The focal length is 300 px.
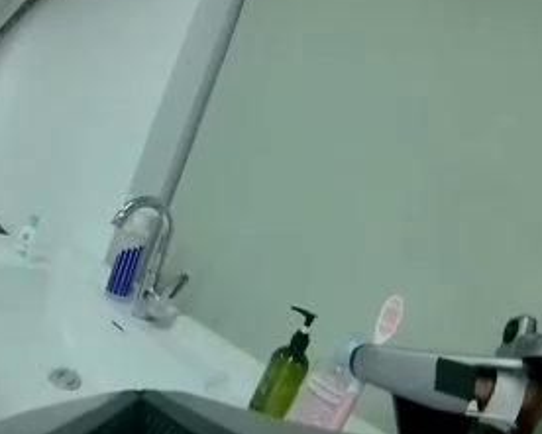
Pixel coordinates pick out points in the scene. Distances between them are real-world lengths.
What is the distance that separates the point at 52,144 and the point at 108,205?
2.053ft

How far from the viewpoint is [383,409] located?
587 mm

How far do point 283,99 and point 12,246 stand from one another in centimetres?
87.9

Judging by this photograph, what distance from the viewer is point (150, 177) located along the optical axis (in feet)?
2.725

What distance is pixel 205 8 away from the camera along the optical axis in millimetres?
883

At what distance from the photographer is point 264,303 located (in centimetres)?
73.2

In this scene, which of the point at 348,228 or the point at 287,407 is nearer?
the point at 287,407

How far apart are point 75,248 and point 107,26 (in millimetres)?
1047

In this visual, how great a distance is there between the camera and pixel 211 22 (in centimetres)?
91.6

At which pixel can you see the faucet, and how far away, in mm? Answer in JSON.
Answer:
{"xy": [150, 303], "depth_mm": 526}

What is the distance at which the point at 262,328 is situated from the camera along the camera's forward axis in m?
0.716

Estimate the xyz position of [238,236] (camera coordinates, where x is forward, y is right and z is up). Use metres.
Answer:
(0.799, -0.083, -0.051)

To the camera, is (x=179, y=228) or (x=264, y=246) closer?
(x=264, y=246)

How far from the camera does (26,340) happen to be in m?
0.449

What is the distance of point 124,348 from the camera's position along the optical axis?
494 millimetres

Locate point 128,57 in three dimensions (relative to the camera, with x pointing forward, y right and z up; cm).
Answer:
(95.0, -47.1, 60.7)

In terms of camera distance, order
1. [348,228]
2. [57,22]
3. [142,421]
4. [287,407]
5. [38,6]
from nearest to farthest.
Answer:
[142,421] → [287,407] → [348,228] → [57,22] → [38,6]

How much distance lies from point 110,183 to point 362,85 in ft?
2.468
